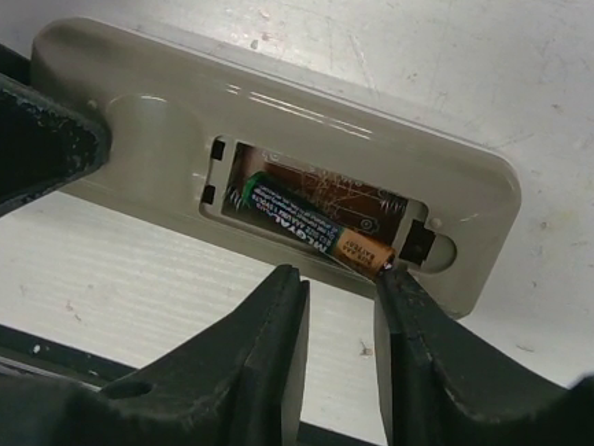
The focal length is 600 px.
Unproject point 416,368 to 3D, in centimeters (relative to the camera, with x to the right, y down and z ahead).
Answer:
(1.7, 2.0, 8.3)

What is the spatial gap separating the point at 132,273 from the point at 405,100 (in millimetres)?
105

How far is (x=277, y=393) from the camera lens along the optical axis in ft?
0.340

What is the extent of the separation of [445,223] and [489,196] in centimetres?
1.2

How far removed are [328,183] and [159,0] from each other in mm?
67

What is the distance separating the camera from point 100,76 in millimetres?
152

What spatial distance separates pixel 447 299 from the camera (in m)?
0.155

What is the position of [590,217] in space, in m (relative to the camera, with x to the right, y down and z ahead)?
(0.082, -0.001, 0.160)

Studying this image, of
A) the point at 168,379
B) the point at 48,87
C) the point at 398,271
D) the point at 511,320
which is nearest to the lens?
the point at 168,379

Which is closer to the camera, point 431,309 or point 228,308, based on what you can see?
point 431,309

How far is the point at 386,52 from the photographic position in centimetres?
15.3

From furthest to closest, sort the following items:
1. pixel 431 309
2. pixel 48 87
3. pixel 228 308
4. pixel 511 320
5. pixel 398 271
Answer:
pixel 228 308 → pixel 511 320 → pixel 48 87 → pixel 398 271 → pixel 431 309

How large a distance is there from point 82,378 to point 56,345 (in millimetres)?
16

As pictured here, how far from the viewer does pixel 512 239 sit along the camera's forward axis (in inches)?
6.59

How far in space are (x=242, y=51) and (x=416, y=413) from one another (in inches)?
4.43

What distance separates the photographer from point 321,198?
0.154m

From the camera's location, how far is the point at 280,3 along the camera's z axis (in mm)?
154

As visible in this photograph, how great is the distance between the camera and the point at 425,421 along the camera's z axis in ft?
0.237

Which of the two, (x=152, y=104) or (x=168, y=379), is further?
(x=152, y=104)

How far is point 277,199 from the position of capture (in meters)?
0.152

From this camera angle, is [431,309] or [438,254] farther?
[438,254]

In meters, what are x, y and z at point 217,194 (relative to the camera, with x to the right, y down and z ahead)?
(-0.020, -0.008, 0.156)

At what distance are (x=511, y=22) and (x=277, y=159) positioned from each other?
68mm
